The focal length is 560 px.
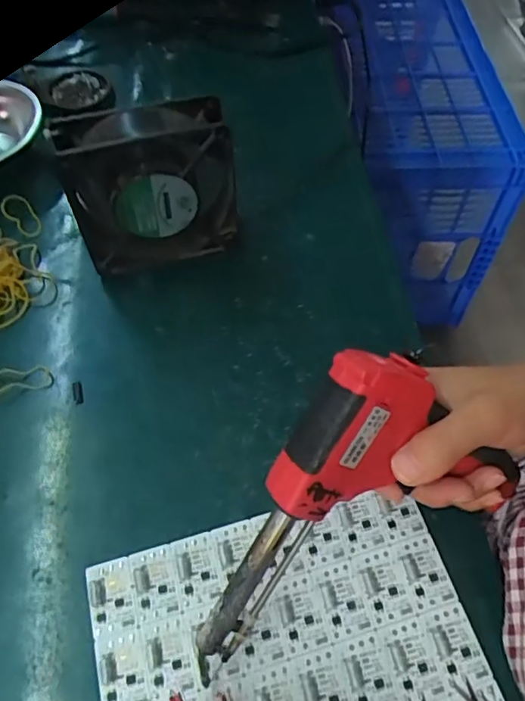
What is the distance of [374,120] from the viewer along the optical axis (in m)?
0.96

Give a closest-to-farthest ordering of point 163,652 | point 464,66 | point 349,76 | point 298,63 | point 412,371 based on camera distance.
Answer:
1. point 412,371
2. point 163,652
3. point 298,63
4. point 349,76
5. point 464,66

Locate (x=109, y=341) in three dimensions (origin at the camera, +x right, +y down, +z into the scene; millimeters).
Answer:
(-117, -7, 430)

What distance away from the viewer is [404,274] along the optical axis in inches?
43.23

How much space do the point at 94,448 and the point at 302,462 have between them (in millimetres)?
179

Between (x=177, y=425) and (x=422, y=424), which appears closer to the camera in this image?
(x=422, y=424)

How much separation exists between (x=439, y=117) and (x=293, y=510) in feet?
2.98

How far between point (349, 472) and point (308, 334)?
0.581 feet

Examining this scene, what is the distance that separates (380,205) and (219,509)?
0.71m

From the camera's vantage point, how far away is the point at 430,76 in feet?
3.44

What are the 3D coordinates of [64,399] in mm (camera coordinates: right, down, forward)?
(-142, 35, 403)

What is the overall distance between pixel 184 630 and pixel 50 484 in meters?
0.13

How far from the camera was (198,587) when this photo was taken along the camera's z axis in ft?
1.08

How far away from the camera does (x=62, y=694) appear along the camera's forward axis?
12.00 inches

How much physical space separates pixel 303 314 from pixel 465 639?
238 millimetres

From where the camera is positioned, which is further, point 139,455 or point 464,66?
point 464,66

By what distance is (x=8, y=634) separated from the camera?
318 millimetres

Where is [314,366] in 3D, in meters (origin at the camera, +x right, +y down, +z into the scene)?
(0.038, 0.011, 0.412)

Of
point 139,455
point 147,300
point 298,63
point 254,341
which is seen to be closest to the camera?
point 139,455

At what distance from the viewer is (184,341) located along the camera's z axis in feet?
1.44

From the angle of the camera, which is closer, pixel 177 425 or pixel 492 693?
pixel 492 693

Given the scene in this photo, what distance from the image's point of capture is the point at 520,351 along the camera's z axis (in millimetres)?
1489

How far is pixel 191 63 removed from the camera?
65.5cm
